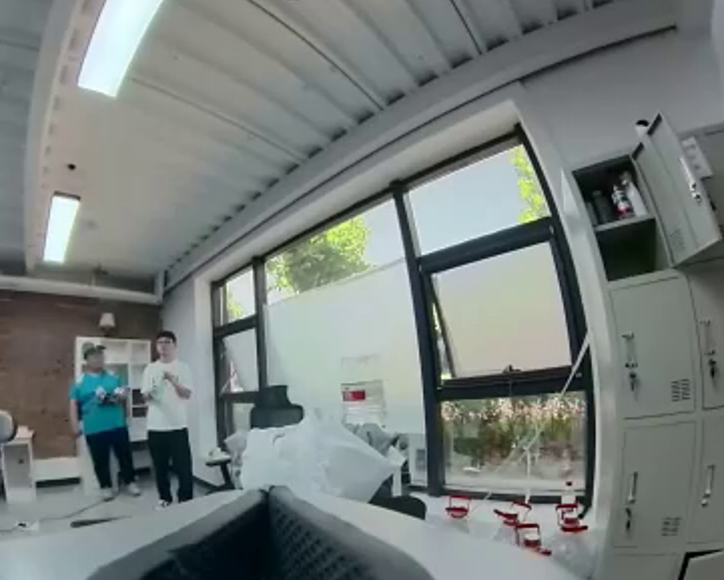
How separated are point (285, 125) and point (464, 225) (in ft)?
4.92

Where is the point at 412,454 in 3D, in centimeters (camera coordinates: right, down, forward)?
(44.6, 124.9, 222.7)

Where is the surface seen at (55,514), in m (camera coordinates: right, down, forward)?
(-2.798, 2.128, 1.418)

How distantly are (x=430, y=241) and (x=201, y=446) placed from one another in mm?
3585

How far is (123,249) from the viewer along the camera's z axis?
3117 millimetres

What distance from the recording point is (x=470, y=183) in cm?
233.5

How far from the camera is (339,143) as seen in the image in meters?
2.44

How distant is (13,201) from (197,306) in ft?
8.22

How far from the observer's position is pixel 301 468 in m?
0.49

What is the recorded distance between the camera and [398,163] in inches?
93.21

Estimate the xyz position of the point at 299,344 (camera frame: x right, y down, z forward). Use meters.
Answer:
(-0.611, 0.542, 2.997)

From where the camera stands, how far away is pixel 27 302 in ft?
8.06

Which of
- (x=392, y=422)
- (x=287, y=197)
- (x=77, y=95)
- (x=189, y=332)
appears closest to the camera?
(x=77, y=95)

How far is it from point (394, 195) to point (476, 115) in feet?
2.85

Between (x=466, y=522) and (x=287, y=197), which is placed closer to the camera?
(x=466, y=522)

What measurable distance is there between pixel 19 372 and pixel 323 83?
4655 mm

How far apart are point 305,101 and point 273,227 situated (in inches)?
49.49

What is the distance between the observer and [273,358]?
316.8cm

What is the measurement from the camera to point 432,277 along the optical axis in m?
2.37

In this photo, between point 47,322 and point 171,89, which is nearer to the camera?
point 171,89

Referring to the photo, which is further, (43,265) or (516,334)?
(43,265)

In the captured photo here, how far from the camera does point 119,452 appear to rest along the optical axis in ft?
8.08

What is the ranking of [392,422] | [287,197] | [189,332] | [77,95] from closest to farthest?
1. [77,95]
2. [392,422]
3. [287,197]
4. [189,332]
